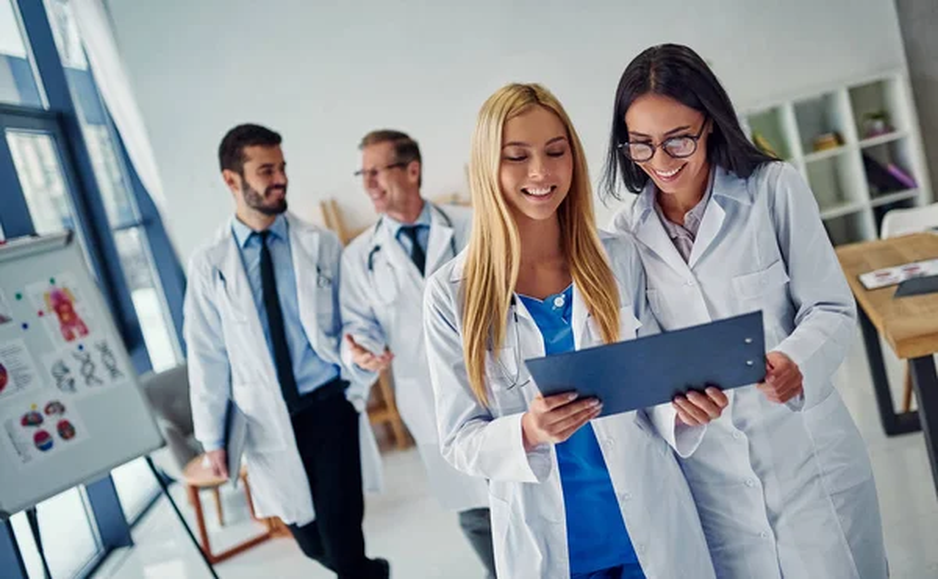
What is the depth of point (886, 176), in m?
4.801
